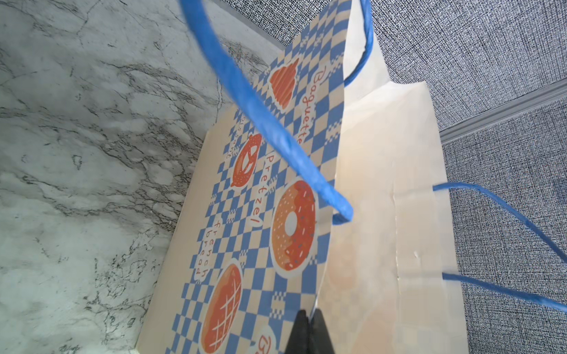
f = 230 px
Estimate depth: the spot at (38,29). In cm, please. 28.6 cm.
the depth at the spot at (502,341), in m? 0.581 m.
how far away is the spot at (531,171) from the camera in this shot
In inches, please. 24.1 in.
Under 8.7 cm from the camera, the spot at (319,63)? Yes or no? No.
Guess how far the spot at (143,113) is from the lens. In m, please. 0.324 m.
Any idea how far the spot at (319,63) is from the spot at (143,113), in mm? 278 mm.
